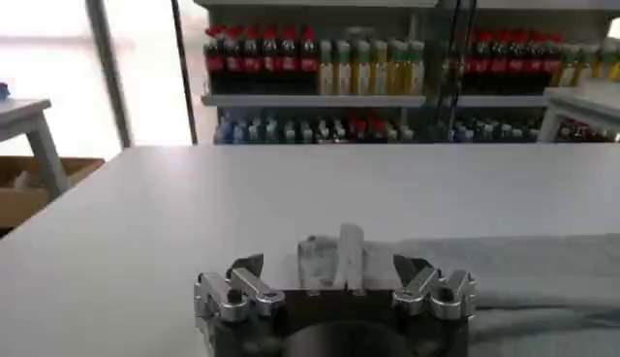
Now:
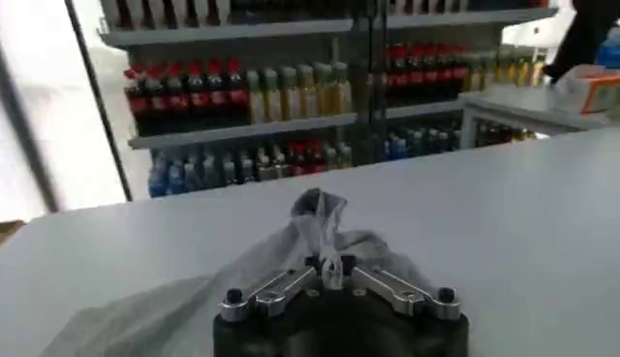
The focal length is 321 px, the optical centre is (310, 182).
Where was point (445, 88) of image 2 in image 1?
[530, 81]
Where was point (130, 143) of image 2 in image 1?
[203, 99]
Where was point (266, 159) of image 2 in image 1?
[327, 132]
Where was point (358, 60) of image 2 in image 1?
[437, 40]
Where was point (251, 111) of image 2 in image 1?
[319, 81]
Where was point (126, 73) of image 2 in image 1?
[207, 31]
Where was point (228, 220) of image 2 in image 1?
[297, 175]
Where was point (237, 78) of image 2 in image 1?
[311, 46]
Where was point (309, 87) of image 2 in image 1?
[381, 64]
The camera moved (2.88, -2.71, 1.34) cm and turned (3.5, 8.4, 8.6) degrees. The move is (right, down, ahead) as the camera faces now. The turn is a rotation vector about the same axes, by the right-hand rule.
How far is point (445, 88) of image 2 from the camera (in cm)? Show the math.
Same point in image 1: (530, 81)
Lens distortion: small
With the camera's turn undone = (530, 81) rotated by (-3.5, -8.4, -8.6) degrees = (450, 84)
Disparity in x = 450 − 445 = 5 px, too small to triangulate
Depth ≈ 143.3 cm
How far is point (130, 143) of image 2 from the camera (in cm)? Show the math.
Same point in image 1: (203, 99)
Lens distortion: small
With the camera's turn undone = (203, 99) rotated by (-3.5, -8.4, -8.6) degrees = (139, 136)
Disparity in x = 139 − 130 = 9 px, too small to triangulate
Depth ≈ 117.2 cm
